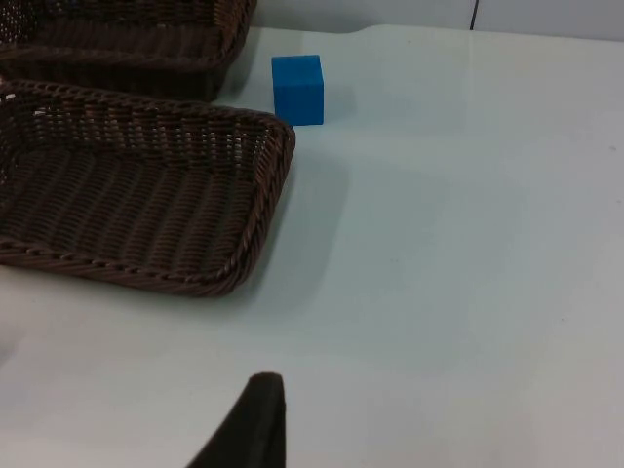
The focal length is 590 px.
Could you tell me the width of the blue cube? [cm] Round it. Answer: around 5 cm
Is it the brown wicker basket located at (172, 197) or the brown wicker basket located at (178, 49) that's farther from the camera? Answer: the brown wicker basket located at (178, 49)
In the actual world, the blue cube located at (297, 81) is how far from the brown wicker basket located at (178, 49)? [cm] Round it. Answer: around 17 cm
